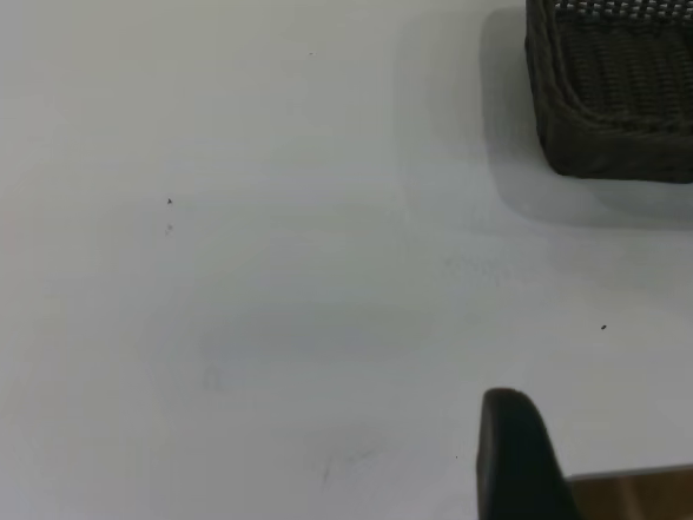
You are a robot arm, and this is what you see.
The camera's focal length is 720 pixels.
point (165, 70) / point (226, 197) distance (inches) = 5
distance from camera to point (226, 458) (inches) = 16
line length point (73, 231) to point (215, 157) (inches) = 4
estimated 3D distance, point (352, 239) to point (553, 298) (inches) = 5
